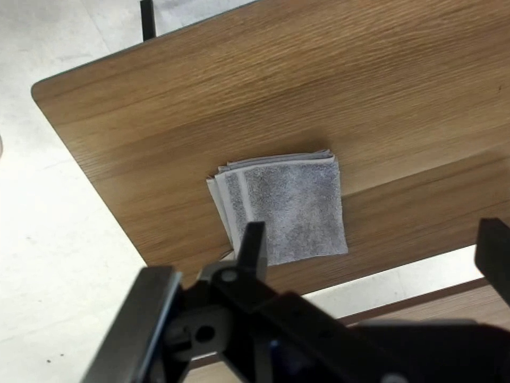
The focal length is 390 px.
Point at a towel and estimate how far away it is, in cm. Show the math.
Location: (297, 207)
Edges: (221, 218), (341, 199)
Span in pixels = √((341 − 221)² + (218 − 199)²) = 121 px
Physical span ≈ 17.3 cm
Depth = focal length × physical span / span in pixels = 390 × 17.3 / 121 = 55.8 cm
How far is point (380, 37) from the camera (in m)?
0.47
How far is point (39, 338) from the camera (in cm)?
163.9
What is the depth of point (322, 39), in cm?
46.9
